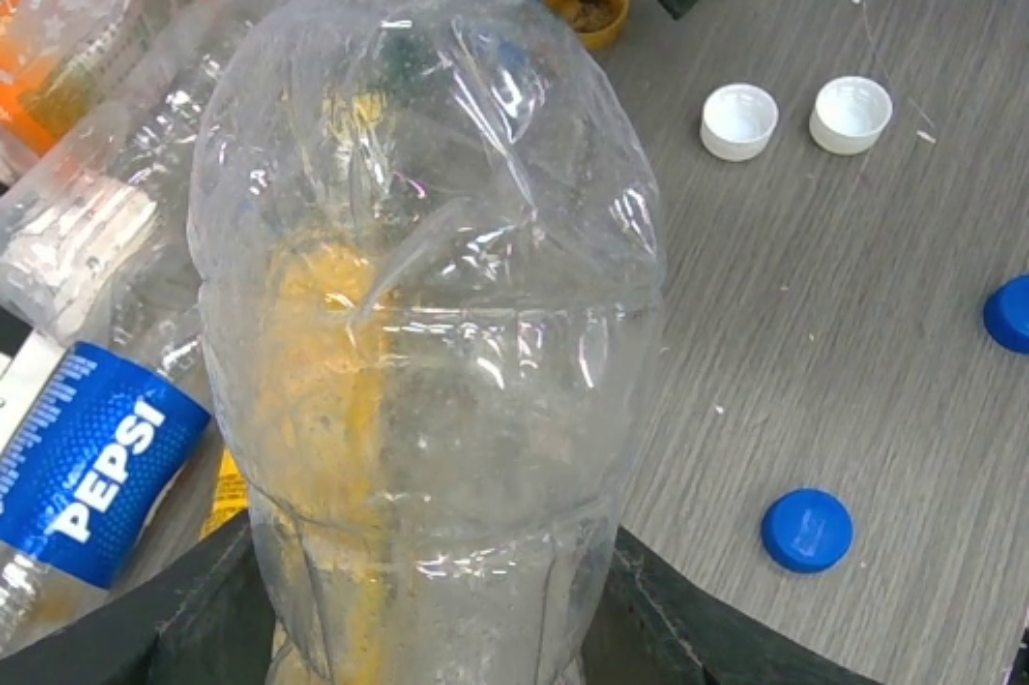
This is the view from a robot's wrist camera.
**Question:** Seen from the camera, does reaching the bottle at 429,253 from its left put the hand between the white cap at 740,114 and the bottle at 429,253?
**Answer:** No.

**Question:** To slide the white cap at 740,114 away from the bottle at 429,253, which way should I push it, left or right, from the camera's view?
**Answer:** Right.

